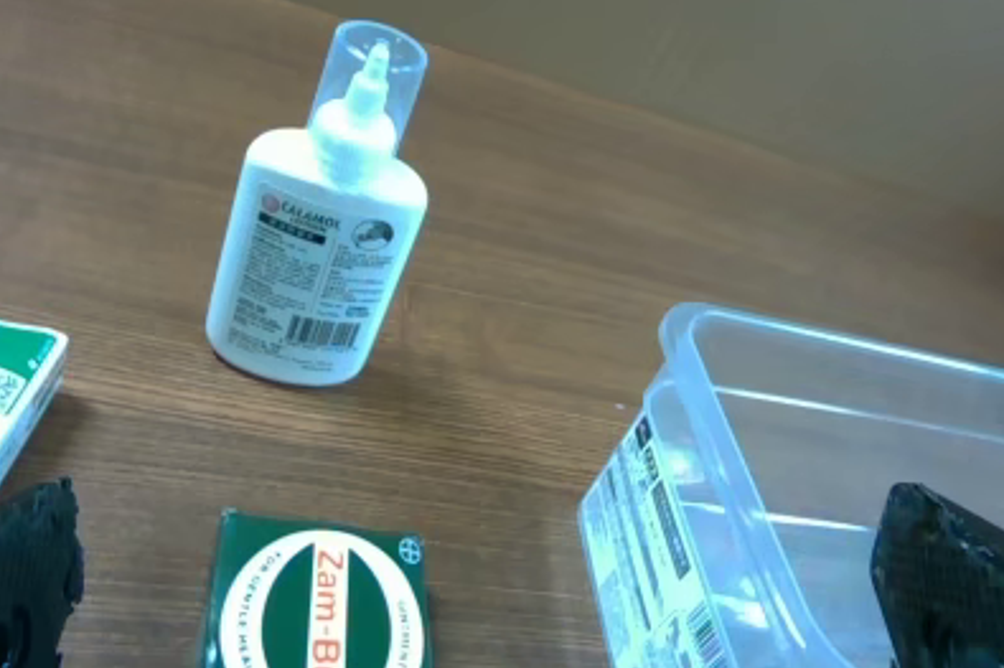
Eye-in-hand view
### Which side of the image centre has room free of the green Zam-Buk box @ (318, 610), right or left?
right

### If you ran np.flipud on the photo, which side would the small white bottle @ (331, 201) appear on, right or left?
left

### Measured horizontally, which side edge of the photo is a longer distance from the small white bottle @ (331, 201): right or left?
right

